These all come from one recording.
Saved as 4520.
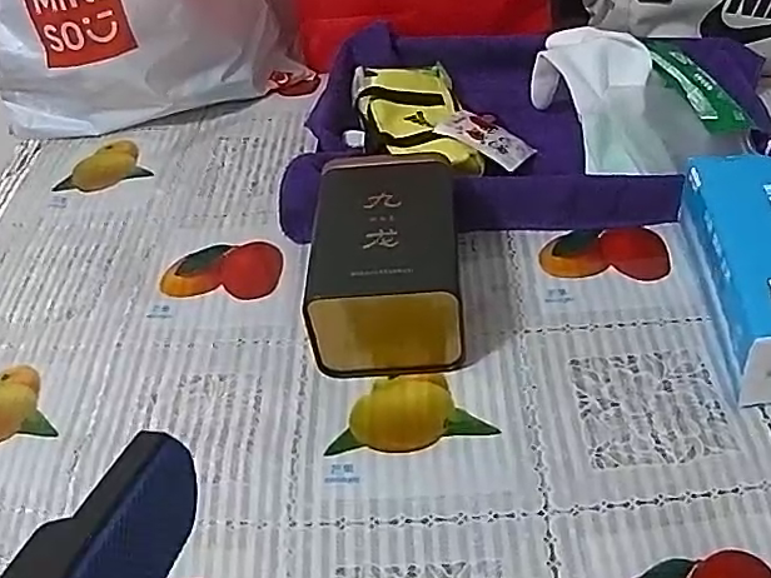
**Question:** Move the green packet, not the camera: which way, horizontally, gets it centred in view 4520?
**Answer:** left

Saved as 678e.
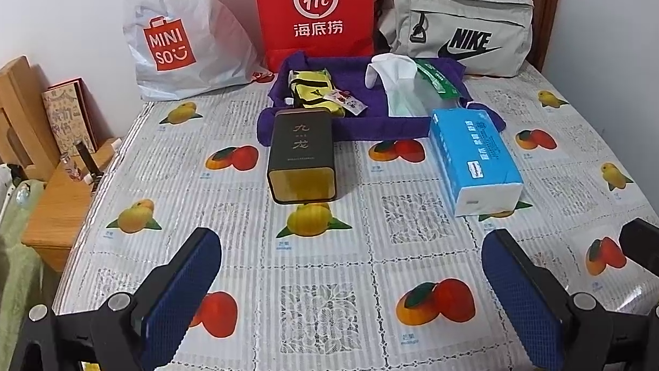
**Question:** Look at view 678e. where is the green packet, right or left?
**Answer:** right

